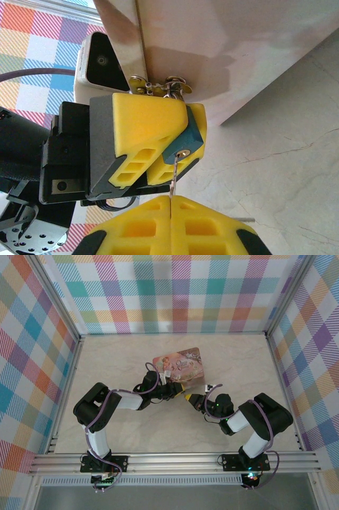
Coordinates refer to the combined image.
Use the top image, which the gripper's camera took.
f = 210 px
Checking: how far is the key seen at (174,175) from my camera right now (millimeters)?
120
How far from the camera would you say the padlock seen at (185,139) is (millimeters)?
102
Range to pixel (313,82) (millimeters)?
135
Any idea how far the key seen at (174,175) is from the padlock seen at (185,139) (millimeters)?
29
